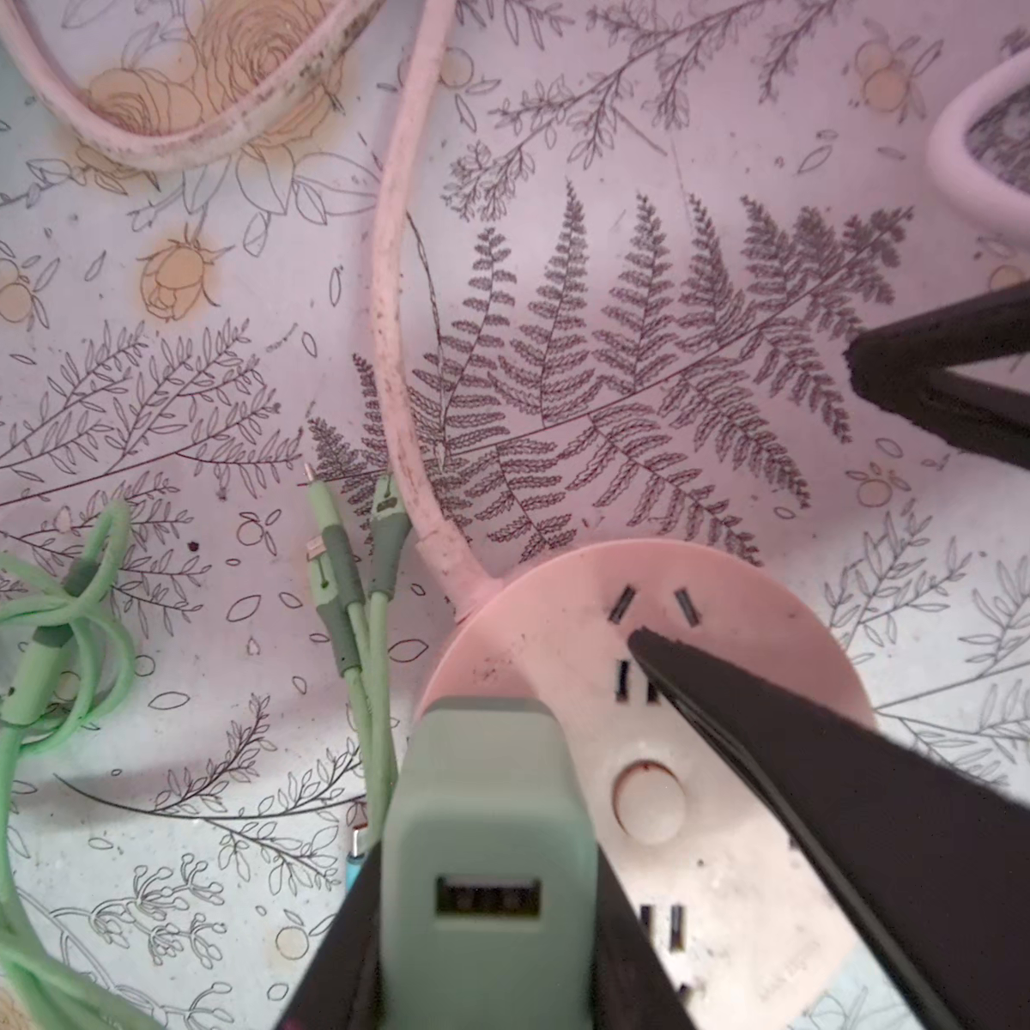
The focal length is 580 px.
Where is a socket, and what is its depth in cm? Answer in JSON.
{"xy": [748, 931], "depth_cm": 10.3}
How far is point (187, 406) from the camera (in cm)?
15.0
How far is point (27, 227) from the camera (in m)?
0.150
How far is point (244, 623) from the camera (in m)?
0.152
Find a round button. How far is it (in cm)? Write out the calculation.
Position in the image: (651, 806)
Edges: (614, 802), (686, 802)
Size in pixels = 686 − 614 = 72 px
Actual size ≈ 1.3 cm
Distance from the camera = focal length × actual size ÷ size in pixels = 580 × 1.3 ÷ 72 = 10.5 cm
